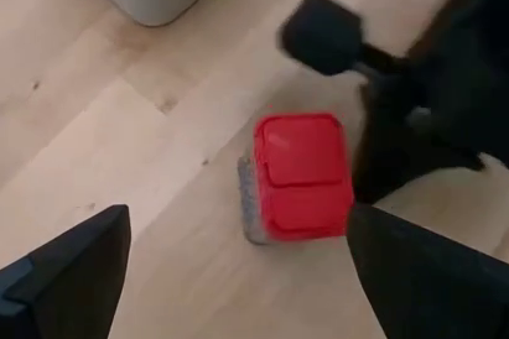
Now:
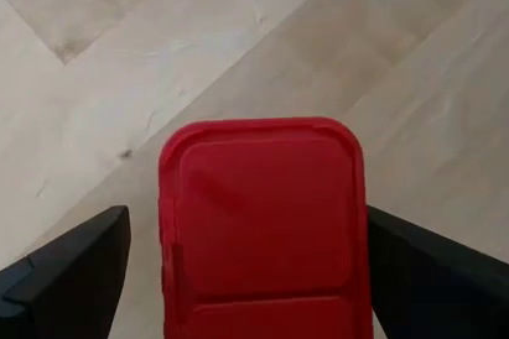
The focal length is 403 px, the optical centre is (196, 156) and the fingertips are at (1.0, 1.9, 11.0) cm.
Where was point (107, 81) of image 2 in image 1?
[190, 121]
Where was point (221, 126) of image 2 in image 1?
[283, 114]
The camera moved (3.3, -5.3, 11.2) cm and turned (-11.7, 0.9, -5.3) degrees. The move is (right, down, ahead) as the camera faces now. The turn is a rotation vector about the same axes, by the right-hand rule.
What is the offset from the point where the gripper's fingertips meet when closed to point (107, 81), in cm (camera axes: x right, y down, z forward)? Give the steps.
In image 1: (190, 121)
Lens distortion: small
With the camera's turn undone = (190, 121) rotated by (11.7, -0.9, 5.3) degrees = (191, 35)
Disparity in x = 191 − 107 = 84 px
Pixels from centre = 191 − 196 = -5 px
Depth = (focal length × move right − pixels from centre × move ahead) / disparity = (403 × 3.3 − (-5) × 11.2) / 84 = (1329.9 − (-56)) / 84 = 1385.9 / 84 = 16.5 cm
Right of the camera = (x − centre x) × depth / focal length = (107 − 196) × 16.5 / 403 = -3.6 cm
Down from the camera = (y − centre y) × depth / focal length = (81 − 156) × 16.5 / 403 = -3.1 cm
Offset = (right, down, depth) − fingertips = (-3.6, -3.1, 16.5) − (1.0, 1.9, 11.0) = (-4.6, -5.0, 5.5) cm
Between the fingers? no
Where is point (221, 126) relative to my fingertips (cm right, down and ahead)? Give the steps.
In image 1: (283, 114)
Lens distortion: small
With the camera's turn undone = (283, 114) rotated by (11.7, -0.9, 5.3) degrees = (287, 37)
Disparity in y = 37 − 126 = -89 px
Pixels from centre = 37 − 156 = -119 px
Depth = (focal length × move down − pixels from centre × move ahead) / disparity = (403 × (-5.3) − (-119) × 11.2) / (-89) = (-2135.9 − (-1332.8)) / (-89) = -803.1 / (-89) = 9.0 cm
Right of the camera = (x − centre x) × depth / focal length = (221 − 196) × 9.0 / 403 = 0.6 cm
Down from the camera = (y − centre y) × depth / focal length = (126 − 156) × 9.0 / 403 = -0.7 cm
Offset = (right, down, depth) − fingertips = (0.6, -0.7, 9.0) − (1.0, 1.9, 11.0) = (-0.4, -2.6, -2.0) cm
Between the fingers? no
